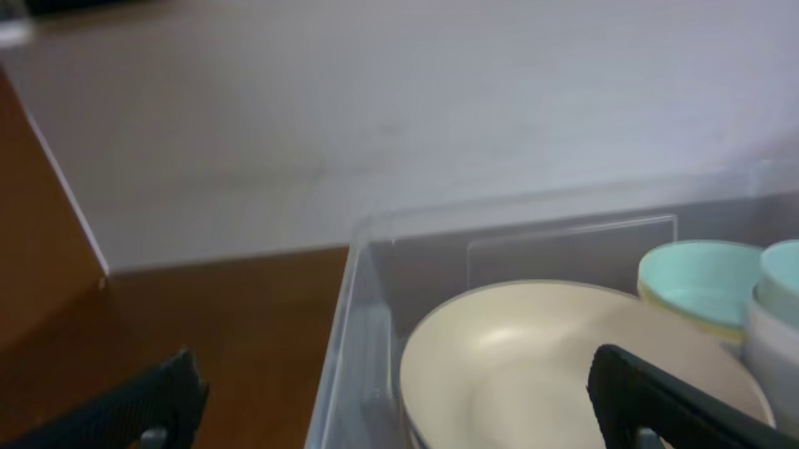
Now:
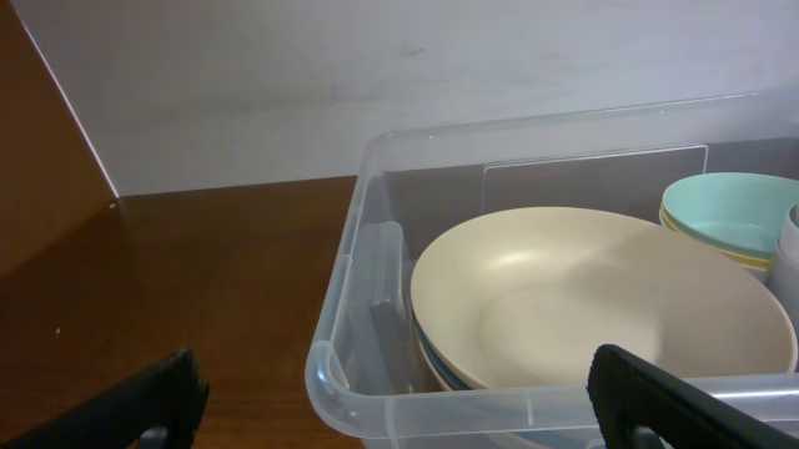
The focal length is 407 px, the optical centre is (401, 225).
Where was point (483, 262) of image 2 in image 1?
[471, 340]
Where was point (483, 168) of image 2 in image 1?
[467, 245]
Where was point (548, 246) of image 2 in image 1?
[533, 321]
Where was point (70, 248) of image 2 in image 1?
[55, 329]
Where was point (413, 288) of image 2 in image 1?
[403, 374]
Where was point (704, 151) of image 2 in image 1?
[674, 221]
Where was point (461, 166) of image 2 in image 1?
[445, 244]
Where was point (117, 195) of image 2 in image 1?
[107, 269]
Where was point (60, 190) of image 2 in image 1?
[49, 268]
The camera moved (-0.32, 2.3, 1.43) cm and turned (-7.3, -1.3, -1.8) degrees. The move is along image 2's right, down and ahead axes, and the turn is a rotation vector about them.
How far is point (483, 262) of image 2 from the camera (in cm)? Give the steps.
Same point in image 1: (471, 340)
Lens distortion: small
With the camera's turn undone = (471, 340) rotated by (7.3, 1.3, 1.8) degrees = (476, 288)
Disparity in y = 288 - 262 = 26 px
Pixels from centre = 288 - 225 = 63 px
Depth = (focal length * move down - pixels from centre * move ahead) / disparity = (407 * 2.3 - 63 * 1.43) / 26 = (936.1 - 90.09) / 26 = 846.01 / 26 = 32.5 cm
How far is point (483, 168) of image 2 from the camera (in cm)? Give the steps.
Same point in image 1: (467, 245)
Lens distortion: small
With the camera's turn undone = (467, 245) rotated by (7.3, 1.3, 1.8) degrees = (477, 195)
Disparity in y = 195 - 168 = 27 px
Pixels from centre = 195 - 225 = -30 px
Depth = (focal length * move down - pixels from centre * move ahead) / disparity = (407 * 2.3 - (-30) * 1.43) / 27 = (936.1 - (-42.9)) / 27 = 979 / 27 = 36.3 cm
